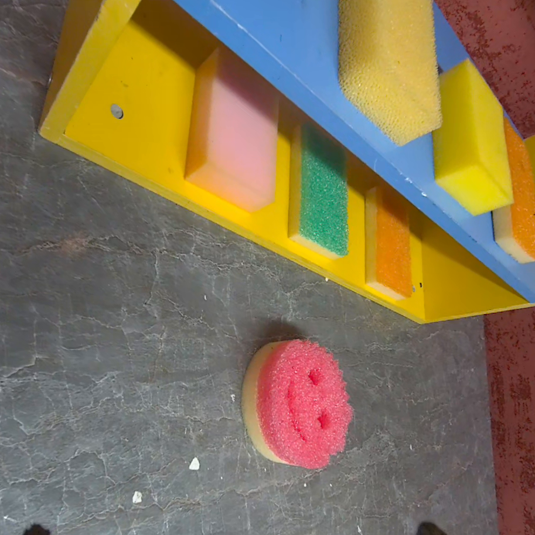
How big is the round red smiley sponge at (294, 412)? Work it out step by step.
Physical span ≈ 9.8 cm
Edges: (284, 463), (310, 342)
Apparent span = sqrt((310 - 284)^2 + (463 - 342)^2) = 124 px
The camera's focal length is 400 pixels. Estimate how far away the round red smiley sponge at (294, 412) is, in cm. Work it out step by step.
Distance = focal length * physical span / apparent span = 400 * 9.8 / 124 = 31.6 cm
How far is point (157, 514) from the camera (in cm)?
27.1
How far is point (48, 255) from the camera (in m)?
0.25
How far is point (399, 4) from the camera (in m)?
0.23
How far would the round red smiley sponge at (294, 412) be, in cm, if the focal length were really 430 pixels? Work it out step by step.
Distance = focal length * physical span / apparent span = 430 * 9.8 / 124 = 34.0 cm
